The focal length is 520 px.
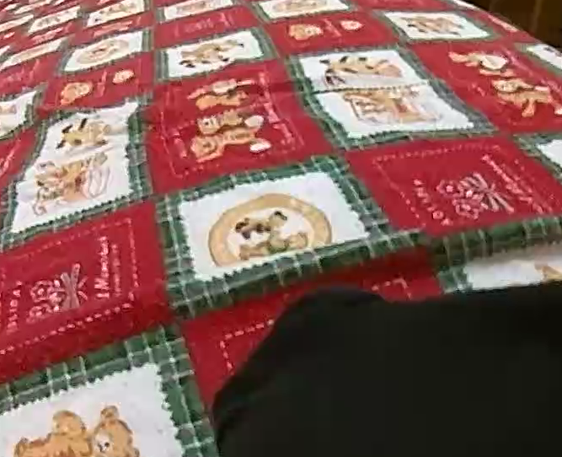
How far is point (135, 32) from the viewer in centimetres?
50.5

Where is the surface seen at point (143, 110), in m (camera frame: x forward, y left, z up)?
(0.325, 0.089, 0.080)

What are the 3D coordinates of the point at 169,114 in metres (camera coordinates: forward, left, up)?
(0.324, 0.071, 0.076)

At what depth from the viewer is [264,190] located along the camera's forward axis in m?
0.246

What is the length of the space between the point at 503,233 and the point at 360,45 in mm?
252

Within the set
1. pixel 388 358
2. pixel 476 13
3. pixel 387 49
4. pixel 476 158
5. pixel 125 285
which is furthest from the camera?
pixel 476 13

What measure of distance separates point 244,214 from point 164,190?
0.171 feet

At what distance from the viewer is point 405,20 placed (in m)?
0.439

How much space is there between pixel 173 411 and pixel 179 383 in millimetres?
11

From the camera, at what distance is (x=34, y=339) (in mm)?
186

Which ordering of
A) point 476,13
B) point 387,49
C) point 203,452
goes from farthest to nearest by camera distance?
point 476,13
point 387,49
point 203,452

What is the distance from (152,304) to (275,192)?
0.280 ft

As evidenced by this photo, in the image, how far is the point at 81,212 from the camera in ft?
0.860

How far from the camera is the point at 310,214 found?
227mm

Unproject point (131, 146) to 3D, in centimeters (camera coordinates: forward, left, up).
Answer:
(30.6, 9.0, 5.3)

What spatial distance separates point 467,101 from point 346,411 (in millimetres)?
246

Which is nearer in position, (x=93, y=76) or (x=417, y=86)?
(x=417, y=86)

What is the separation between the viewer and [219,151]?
0.925 feet

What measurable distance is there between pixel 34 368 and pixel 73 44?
1.475 ft

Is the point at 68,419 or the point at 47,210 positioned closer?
the point at 68,419

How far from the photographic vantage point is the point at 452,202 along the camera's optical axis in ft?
0.733

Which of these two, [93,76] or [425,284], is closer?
[425,284]

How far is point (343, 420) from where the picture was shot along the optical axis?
0.380ft
